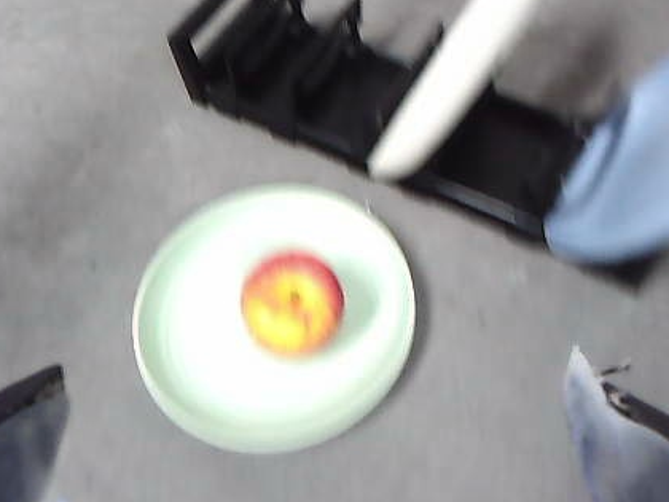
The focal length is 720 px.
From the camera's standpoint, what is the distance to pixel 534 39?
639 mm

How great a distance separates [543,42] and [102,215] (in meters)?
0.408

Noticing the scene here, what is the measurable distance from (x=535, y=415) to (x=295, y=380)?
0.534ft

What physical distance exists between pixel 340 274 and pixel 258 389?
105 mm

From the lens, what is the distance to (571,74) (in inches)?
24.22

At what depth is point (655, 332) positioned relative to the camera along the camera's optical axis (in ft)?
1.626

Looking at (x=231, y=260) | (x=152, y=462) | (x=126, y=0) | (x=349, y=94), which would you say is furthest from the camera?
(x=126, y=0)

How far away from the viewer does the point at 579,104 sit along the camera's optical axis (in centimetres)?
59.9

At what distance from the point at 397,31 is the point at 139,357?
0.374 meters

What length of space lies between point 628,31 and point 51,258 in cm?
52.4

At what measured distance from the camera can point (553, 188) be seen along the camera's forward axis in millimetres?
522

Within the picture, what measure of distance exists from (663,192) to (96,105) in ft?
1.549

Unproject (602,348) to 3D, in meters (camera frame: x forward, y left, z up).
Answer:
(0.494, -0.183, -0.066)

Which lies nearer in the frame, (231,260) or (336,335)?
(336,335)

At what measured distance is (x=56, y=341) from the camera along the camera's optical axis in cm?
53.3

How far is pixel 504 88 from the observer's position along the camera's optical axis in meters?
0.614

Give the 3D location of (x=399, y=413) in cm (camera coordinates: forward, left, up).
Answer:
(48.5, -4.3, -11.0)

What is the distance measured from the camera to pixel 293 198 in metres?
0.553

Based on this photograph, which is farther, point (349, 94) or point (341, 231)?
point (349, 94)

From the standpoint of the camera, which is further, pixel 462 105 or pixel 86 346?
pixel 86 346

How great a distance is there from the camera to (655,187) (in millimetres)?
460

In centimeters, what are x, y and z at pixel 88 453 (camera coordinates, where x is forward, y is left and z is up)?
(48.9, 16.8, -13.8)

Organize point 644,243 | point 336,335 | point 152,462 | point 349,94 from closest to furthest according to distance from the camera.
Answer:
point 644,243, point 152,462, point 336,335, point 349,94
